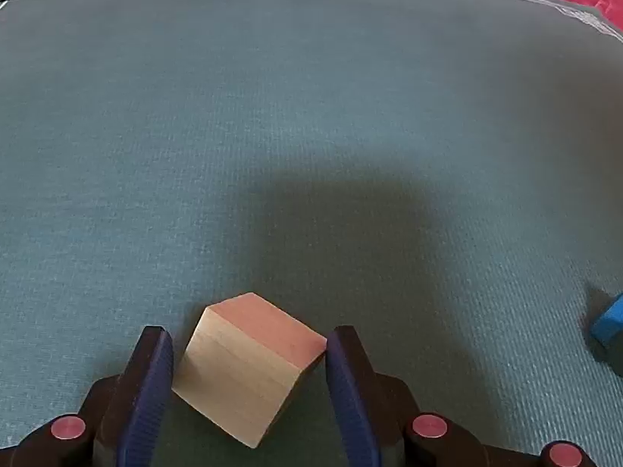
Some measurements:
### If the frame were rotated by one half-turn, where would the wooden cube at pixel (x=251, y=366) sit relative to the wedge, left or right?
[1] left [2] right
[2] right

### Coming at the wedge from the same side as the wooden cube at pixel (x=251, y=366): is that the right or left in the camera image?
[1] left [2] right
[1] left

